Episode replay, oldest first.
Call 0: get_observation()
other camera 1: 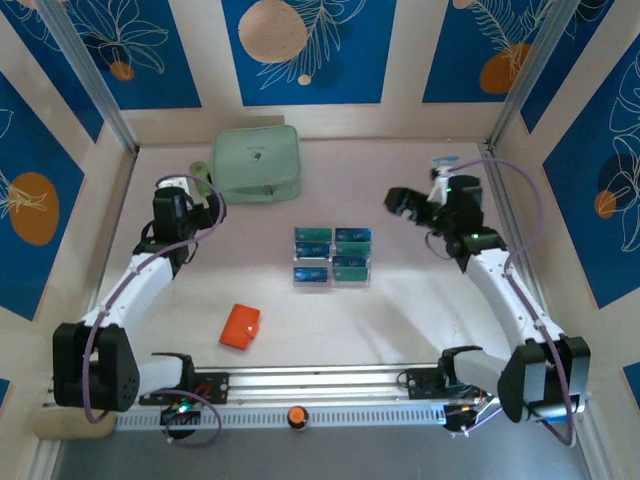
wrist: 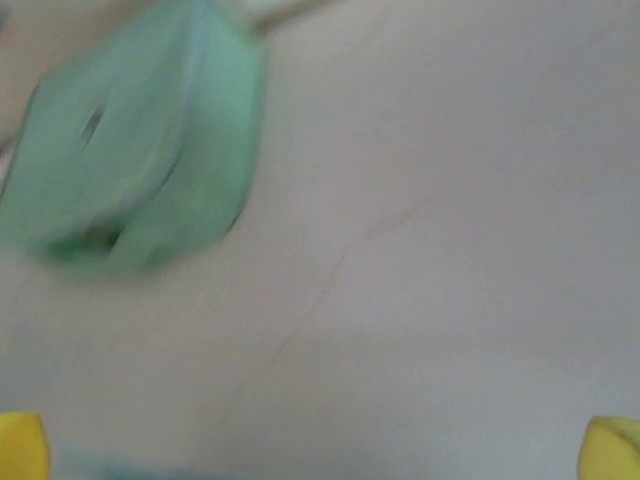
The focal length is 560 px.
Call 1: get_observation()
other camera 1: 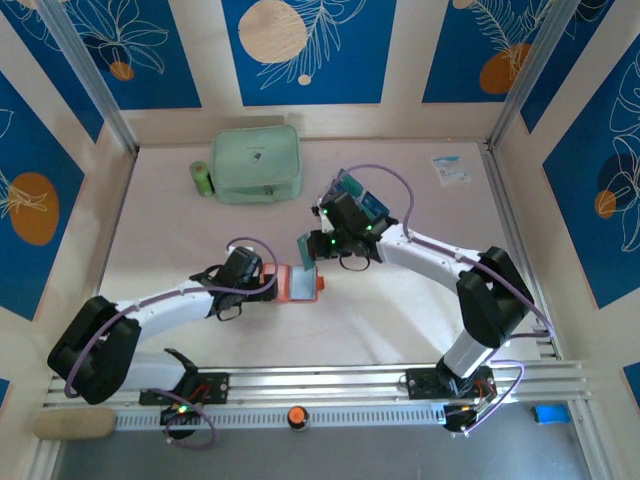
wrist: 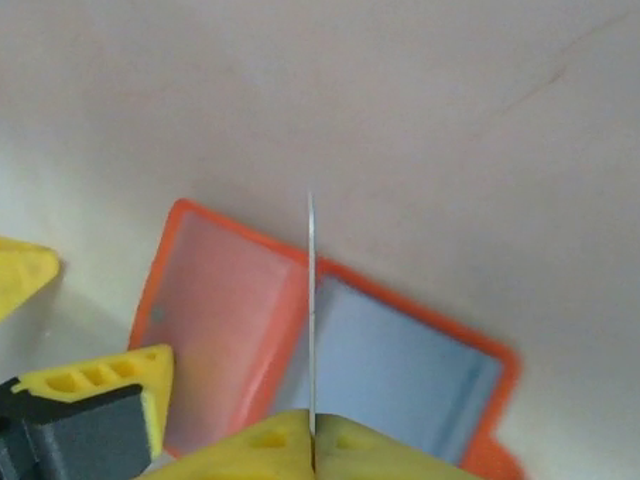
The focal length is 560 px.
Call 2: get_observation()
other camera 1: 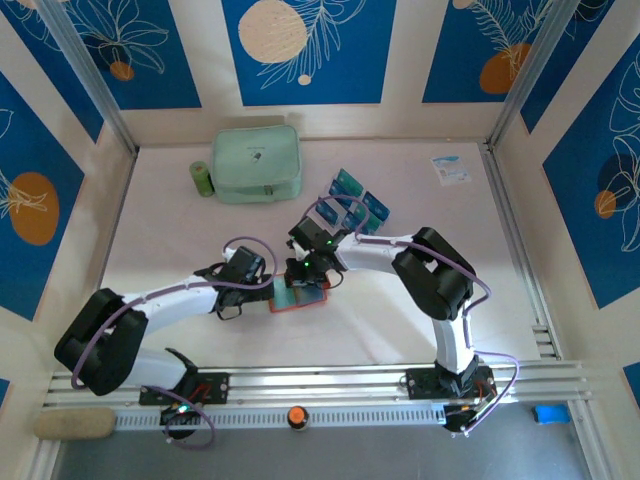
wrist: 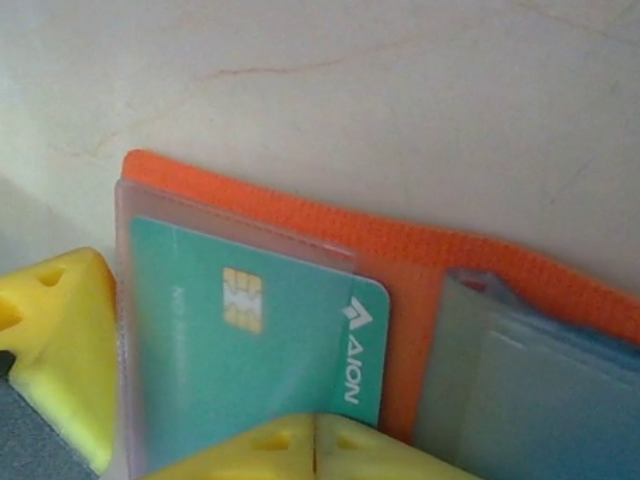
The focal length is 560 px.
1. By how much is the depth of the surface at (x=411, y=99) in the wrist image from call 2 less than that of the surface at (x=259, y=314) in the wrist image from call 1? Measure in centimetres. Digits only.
13.5
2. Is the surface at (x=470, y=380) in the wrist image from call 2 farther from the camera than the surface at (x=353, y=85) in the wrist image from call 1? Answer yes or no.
No.
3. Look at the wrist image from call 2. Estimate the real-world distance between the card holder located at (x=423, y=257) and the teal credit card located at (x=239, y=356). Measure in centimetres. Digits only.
4.2
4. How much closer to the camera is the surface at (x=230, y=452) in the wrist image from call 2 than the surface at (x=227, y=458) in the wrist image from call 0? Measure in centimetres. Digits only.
29.1
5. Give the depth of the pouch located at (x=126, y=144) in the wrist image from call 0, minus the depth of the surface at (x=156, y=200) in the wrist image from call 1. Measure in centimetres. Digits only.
17.6
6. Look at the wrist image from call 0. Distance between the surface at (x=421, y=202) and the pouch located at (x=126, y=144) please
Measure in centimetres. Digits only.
23.3
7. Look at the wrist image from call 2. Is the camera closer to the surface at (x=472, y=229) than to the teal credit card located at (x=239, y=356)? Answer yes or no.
Yes.
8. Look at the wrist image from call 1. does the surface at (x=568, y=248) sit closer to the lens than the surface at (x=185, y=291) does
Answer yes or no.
Yes.
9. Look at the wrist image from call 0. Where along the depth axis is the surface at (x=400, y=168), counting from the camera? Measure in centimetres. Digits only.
38.1
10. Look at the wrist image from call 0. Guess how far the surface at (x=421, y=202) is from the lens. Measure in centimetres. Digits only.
36.0
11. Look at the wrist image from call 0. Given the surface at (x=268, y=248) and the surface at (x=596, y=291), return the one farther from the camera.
surface at (x=268, y=248)
